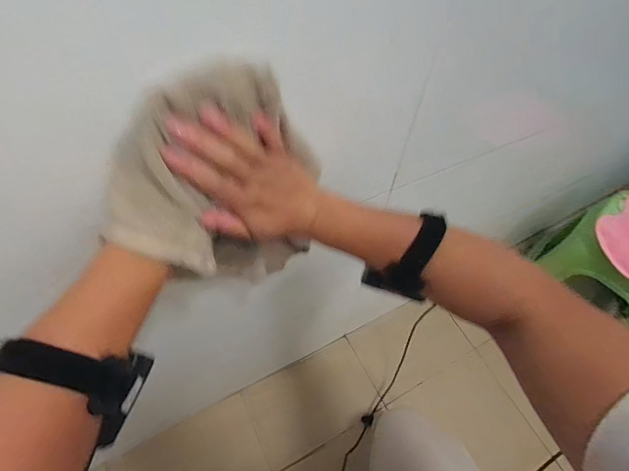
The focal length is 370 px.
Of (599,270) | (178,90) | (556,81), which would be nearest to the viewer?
(178,90)

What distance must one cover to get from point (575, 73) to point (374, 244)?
3.488 feet

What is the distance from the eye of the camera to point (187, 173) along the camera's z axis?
27.4 centimetres

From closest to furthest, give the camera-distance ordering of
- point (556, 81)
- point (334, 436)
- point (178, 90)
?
point (178, 90), point (334, 436), point (556, 81)

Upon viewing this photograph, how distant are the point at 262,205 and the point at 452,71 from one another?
41.29 inches

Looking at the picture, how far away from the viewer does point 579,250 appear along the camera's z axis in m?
0.74

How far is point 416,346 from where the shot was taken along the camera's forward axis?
903mm

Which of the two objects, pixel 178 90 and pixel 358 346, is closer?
pixel 178 90

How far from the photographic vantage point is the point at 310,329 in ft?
3.08

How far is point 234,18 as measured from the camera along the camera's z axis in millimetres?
734

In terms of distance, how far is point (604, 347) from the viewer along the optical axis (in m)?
0.25

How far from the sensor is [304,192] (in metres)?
0.34

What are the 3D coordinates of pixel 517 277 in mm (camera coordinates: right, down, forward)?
(167, 34, 295)

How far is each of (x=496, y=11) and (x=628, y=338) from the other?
3.532 feet

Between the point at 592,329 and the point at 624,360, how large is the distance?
27 mm

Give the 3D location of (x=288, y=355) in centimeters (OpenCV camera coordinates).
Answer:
(-6.4, 30.4, 93.9)

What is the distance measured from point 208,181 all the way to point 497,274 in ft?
0.80

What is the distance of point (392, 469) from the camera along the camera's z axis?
631 millimetres

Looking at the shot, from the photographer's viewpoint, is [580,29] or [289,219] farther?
[580,29]

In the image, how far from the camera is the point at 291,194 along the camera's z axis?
1.068 feet

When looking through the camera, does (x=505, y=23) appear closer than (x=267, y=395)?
No

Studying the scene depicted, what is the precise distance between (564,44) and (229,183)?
115.8cm

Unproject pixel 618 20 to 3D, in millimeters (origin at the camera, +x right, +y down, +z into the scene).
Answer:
(678, -481, 784)
